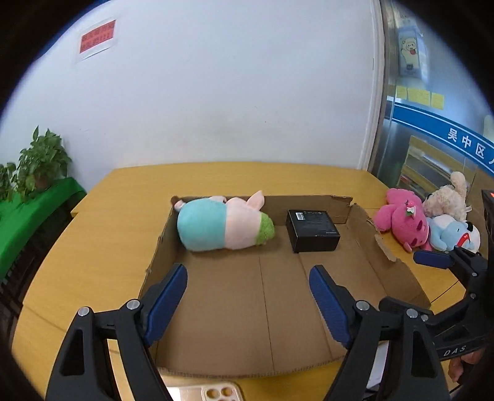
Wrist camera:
The small black box located at (311, 230) sits, compared with the light blue plush located at (201, 221), to the right in the photo.
to get centred horizontally in the frame, the pink plush located at (402, 216) needs to go left.
Moving the pink plush located at (402, 216) over to the shallow cardboard box located at (247, 316) requires a horizontal shift in the frame to the left.
Pushing the shallow cardboard box located at (247, 316) to the pink plush located at (402, 216) moves it, in depth from the camera, farther
The light blue plush located at (201, 221) is the target; the vertical direction the shallow cardboard box located at (247, 316) needs to travel in the image is up.
In this shot, the vertical image direction of the pink plush located at (402, 216) with respect to the shallow cardboard box located at (247, 316) is up.
